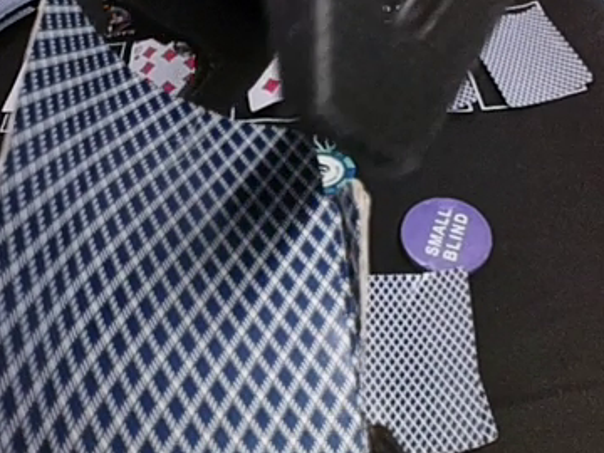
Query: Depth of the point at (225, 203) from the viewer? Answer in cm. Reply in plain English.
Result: In this image, the depth of the point at (225, 203) is roughly 8.1 centimeters.
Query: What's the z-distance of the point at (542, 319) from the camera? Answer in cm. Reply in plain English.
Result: The point at (542, 319) appears at a camera distance of 24.9 centimeters.
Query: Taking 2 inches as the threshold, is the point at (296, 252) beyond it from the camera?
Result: Yes
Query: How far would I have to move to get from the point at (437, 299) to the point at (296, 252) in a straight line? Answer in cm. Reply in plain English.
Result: Between the point at (437, 299) and the point at (296, 252), the distance is 18.4 centimeters.
